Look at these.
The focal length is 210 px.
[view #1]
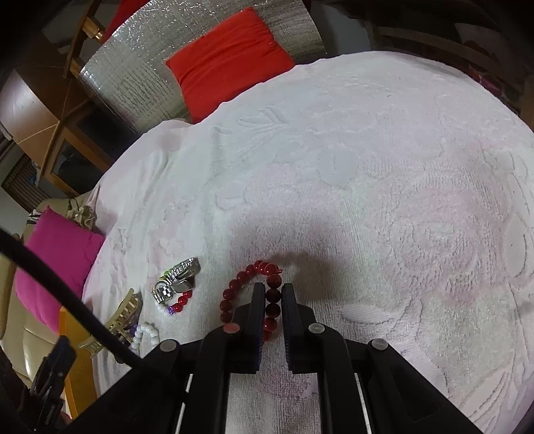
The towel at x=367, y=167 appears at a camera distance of 16.3 cm.
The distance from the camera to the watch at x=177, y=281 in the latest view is 18.1 cm.
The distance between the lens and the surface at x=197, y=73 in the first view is 53.1 cm.
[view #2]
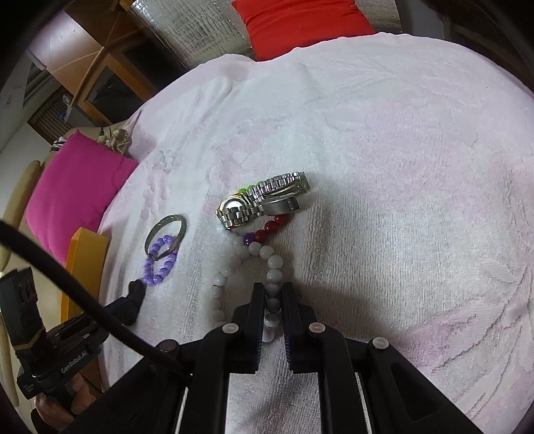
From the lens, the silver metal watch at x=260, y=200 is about 15.2 cm away.
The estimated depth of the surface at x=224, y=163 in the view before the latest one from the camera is 26.8 cm.
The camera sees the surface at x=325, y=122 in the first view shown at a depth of 21.9 cm.
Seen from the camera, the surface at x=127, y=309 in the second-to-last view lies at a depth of 20.4 cm.
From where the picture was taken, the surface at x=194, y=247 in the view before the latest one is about 20.9 cm away.
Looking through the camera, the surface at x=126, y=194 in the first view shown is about 48.5 cm away.
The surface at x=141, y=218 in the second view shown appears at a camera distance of 25.8 cm.
